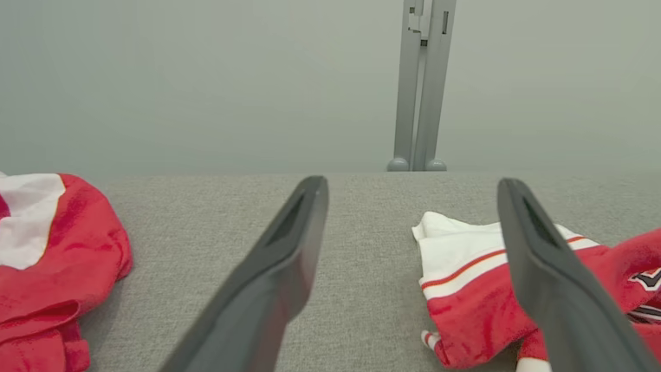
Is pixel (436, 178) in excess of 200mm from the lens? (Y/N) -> Y
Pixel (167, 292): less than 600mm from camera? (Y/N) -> Y
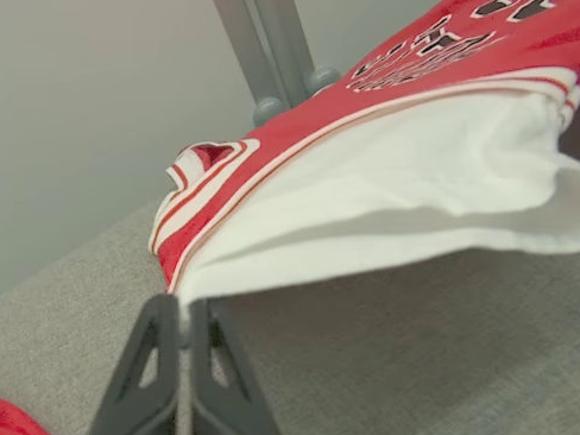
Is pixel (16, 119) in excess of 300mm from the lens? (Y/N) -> Y
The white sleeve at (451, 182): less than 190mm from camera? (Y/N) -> Y
